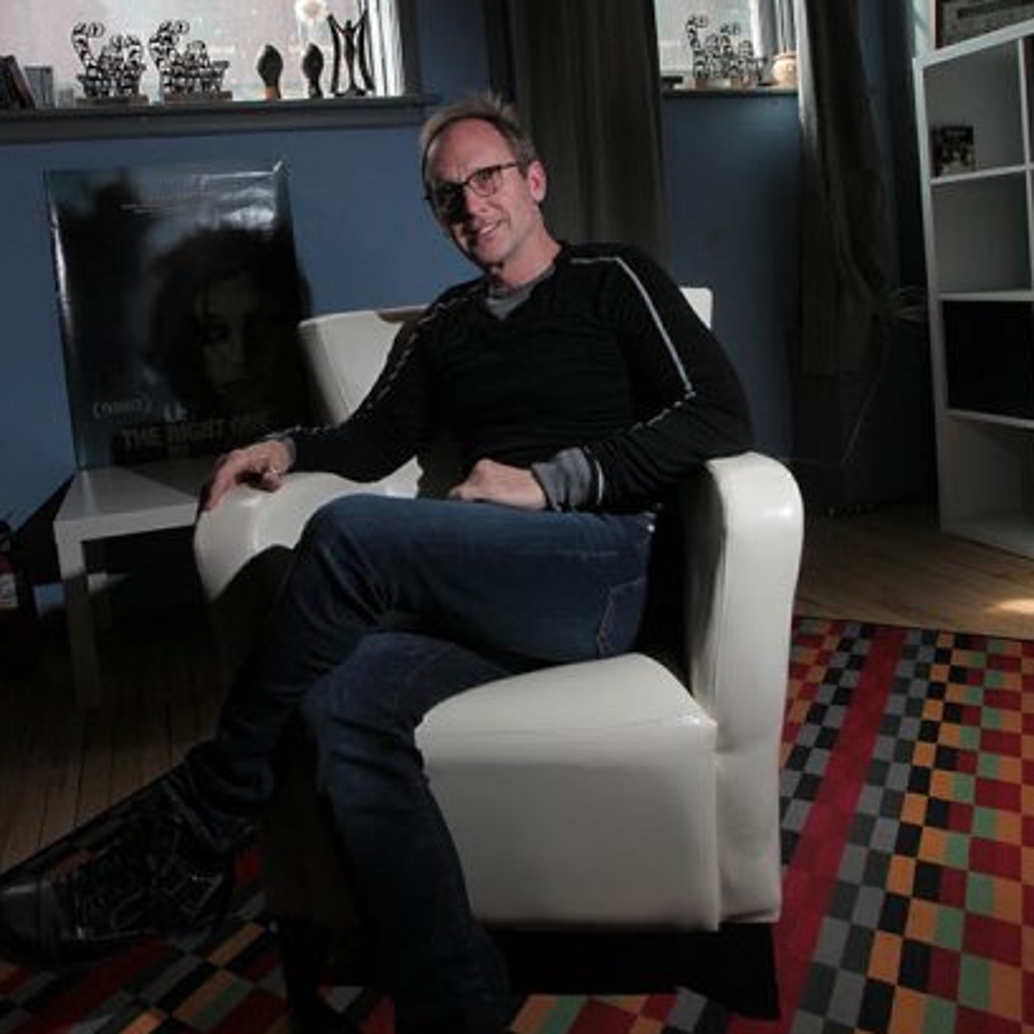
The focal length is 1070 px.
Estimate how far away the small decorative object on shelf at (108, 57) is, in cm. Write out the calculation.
Edge pixels: (102, 22), (102, 105)
Real span: about 21.3 cm
Span in pixels = 105 - 22 = 83 px
Distance from the camera = focal length * real span / span in pixels = 1070 * 21.3 / 83 = 274.6 cm
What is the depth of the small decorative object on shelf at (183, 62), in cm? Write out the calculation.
Edge pixels: (151, 62), (228, 62)
Real span: about 20.5 cm
Span in pixels = 228 - 151 = 77 px
Distance from the camera = focal length * real span / span in pixels = 1070 * 20.5 / 77 = 284.9 cm
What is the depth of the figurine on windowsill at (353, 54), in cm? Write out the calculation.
Edge pixels: (359, 15), (363, 97)
Real span: about 22.9 cm
Span in pixels = sqrt((363 - 359)^2 + (97 - 15)^2) = 82 px
Distance from the camera = focal length * real span / span in pixels = 1070 * 22.9 / 82 = 298.8 cm
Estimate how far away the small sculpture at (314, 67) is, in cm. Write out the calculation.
Edge pixels: (312, 42), (312, 100)
Real span: about 15.7 cm
Span in pixels = 100 - 42 = 58 px
Distance from the camera = focal length * real span / span in pixels = 1070 * 15.7 / 58 = 289.6 cm
